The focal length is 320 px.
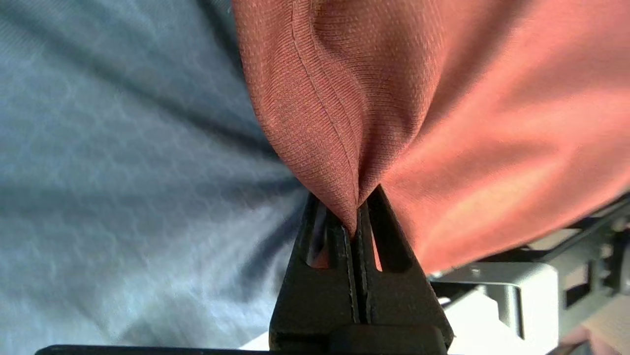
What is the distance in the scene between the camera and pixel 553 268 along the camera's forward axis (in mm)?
328

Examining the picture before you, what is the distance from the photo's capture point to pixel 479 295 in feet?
1.067

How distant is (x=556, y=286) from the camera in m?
0.337

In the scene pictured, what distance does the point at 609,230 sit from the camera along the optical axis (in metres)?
0.364

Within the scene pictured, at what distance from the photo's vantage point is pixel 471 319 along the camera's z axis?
1.005 ft

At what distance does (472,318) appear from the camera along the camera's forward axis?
12.07 inches
